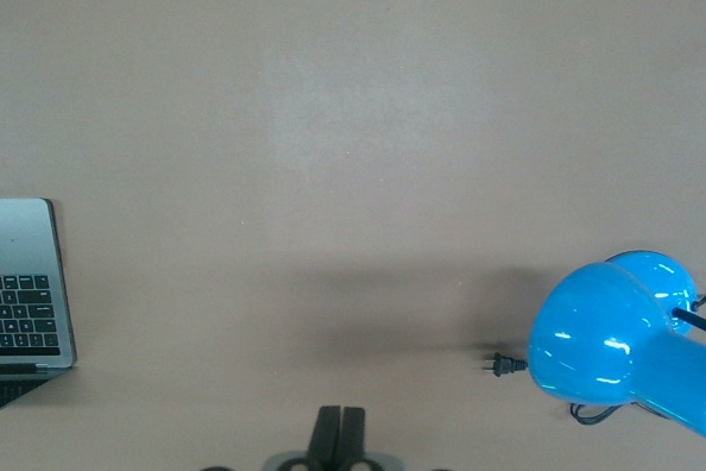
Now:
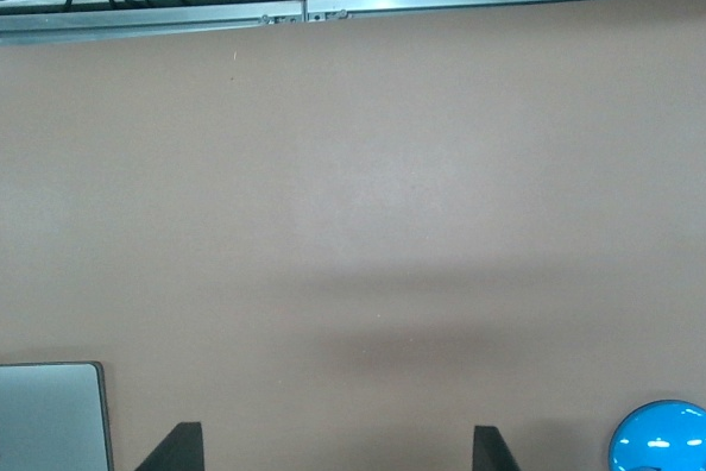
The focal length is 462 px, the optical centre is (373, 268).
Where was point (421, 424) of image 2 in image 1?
[390, 269]
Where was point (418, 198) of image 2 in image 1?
[395, 21]
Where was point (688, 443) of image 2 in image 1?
[657, 290]
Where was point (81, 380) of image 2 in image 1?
[30, 210]
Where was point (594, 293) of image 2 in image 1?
[575, 133]
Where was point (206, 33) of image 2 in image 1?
out of view
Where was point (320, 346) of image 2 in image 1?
[287, 184]
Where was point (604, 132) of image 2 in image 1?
out of view
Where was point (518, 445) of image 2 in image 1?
[489, 293]
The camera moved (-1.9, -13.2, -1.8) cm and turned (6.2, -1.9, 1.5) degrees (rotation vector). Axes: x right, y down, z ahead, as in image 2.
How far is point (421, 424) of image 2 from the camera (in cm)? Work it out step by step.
Match in image 1: (390, 269)
Lens distortion: small
Corrected for the turn = (390, 269) rotated by (-6.2, 1.9, -1.5) degrees = (406, 319)
Parallax in y = 319 - 424 = -105 px
Pixels from centre = 319 - 268 = 51 px
Depth = (focal length × move down - pixels from centre × move ahead) / parallax = (462 × (-13.2) - 51 × (-1.8)) / (-105) = (-6098.4 - (-91.8)) / (-105) = -6006.6 / (-105) = 57.2 cm
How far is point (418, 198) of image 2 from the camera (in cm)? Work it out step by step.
Match in image 1: (395, 21)
Lens distortion: small
Corrected for the turn = (395, 21) rotated by (-6.2, 1.9, -1.5) degrees = (403, 81)
Parallax in y = 81 - 198 = -117 px
Pixels from centre = 81 - 268 = -187 px
Depth = (focal length × move down - pixels from centre × move ahead) / parallax = (462 × (-13.2) - (-187) × (-1.8)) / (-117) = (-6098.4 - 336.6) / (-117) = -6435 / (-117) = 55.0 cm
